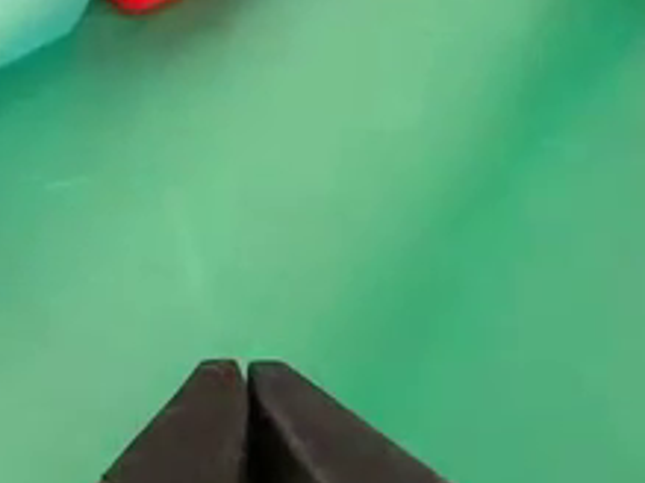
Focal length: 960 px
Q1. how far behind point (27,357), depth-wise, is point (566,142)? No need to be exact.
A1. 9 in

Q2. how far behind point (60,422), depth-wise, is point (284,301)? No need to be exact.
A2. 3 in

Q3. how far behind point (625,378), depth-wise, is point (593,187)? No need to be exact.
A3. 3 in

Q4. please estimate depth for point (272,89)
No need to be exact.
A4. 16 in

